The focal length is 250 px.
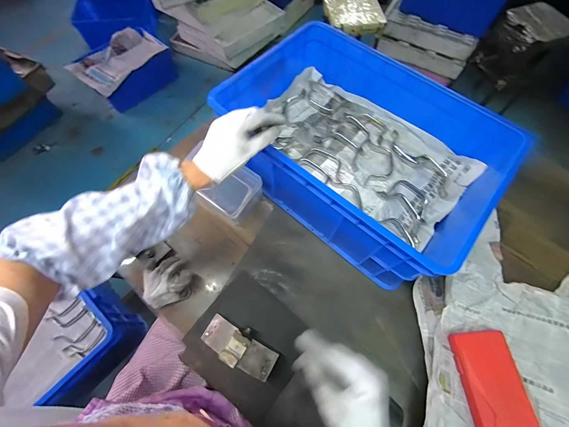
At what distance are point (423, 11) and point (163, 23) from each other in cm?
202.6

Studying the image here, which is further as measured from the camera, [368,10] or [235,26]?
[235,26]

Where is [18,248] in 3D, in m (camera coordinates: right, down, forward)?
(-0.299, 0.039, 0.286)

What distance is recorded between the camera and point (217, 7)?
167.1 centimetres

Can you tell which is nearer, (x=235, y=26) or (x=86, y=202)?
(x=86, y=202)

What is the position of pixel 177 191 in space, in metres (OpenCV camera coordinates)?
(-0.144, -0.029, 0.342)

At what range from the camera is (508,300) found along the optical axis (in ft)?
1.675

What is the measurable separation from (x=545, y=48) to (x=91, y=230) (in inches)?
81.45

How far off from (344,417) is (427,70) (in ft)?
6.447

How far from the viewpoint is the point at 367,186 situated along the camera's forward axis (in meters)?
0.565

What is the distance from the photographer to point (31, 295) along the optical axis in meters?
0.302

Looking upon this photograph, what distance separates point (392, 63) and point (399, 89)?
5.6 centimetres

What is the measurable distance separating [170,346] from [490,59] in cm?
220.7

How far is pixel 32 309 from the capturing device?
306 mm

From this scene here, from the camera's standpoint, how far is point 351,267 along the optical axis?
1.905 ft

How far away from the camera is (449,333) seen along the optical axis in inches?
20.34

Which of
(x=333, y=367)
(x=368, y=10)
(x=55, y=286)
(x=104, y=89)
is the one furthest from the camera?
(x=104, y=89)

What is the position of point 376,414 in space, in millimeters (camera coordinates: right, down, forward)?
(92, 202, 256)

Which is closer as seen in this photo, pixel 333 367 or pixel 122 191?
pixel 333 367

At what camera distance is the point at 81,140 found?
5.627ft

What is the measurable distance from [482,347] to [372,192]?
0.368m

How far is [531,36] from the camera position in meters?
1.295

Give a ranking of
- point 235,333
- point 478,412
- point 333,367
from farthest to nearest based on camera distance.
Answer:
point 478,412 > point 235,333 > point 333,367
